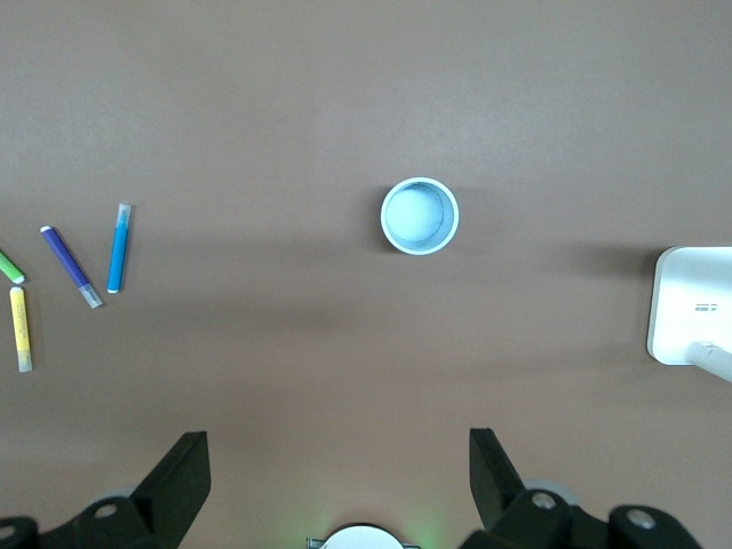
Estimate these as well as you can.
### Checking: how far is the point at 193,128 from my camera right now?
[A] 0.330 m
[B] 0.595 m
B

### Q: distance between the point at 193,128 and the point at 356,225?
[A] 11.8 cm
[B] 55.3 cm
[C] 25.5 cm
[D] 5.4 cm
C

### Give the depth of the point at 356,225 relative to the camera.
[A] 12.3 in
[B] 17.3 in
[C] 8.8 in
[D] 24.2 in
D

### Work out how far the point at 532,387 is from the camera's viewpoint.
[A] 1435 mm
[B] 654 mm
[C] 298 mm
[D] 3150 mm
B

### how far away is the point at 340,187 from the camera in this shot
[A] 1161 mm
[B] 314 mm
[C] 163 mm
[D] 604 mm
D

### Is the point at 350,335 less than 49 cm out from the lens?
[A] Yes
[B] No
B

